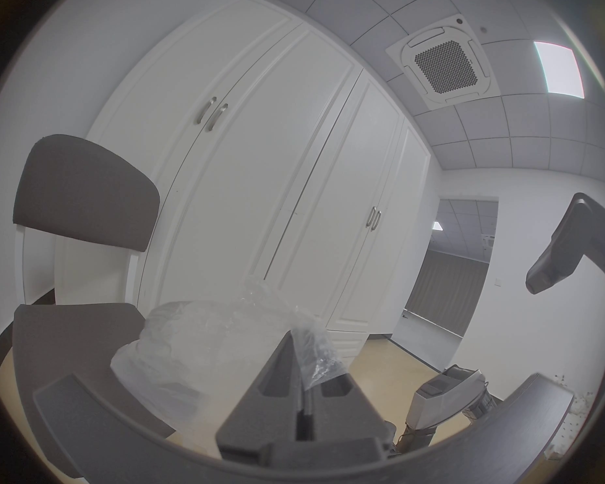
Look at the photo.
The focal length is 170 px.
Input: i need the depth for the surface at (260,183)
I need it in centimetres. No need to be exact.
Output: 54
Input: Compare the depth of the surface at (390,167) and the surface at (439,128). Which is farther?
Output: surface at (439,128)
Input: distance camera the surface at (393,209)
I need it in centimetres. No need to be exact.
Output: 86
